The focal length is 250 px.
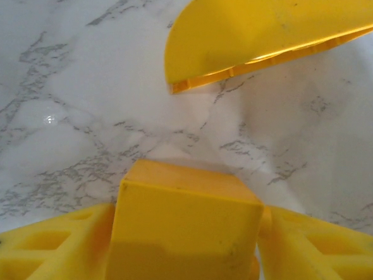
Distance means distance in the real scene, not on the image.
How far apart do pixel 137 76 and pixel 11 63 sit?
0.045m

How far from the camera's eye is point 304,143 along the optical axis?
0.316ft

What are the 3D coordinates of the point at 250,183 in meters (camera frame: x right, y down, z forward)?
(0.025, 0.017, 0.097)

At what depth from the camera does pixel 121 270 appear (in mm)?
65

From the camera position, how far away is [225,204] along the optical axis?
65 mm

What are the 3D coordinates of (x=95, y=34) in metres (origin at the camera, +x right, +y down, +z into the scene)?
(-0.033, -0.038, 0.088)

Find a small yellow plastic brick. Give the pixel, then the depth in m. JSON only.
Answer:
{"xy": [185, 204], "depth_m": 0.064}

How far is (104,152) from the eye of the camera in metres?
0.092

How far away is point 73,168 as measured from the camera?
9.2 centimetres

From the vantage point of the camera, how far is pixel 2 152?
90mm

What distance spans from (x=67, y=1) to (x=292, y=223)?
106mm

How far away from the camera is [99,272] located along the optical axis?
0.265ft

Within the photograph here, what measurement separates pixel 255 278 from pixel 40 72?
0.328 ft

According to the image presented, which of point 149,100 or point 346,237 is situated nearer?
point 346,237

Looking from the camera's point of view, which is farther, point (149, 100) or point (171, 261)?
point (149, 100)

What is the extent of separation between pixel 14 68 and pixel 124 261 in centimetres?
7.7

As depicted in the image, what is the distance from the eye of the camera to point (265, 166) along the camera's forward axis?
96 mm
